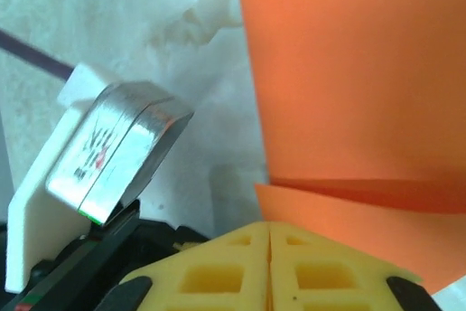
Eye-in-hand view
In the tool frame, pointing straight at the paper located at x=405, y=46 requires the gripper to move up.
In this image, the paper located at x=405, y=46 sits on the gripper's right.
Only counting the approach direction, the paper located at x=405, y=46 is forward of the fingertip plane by 3.5 cm.
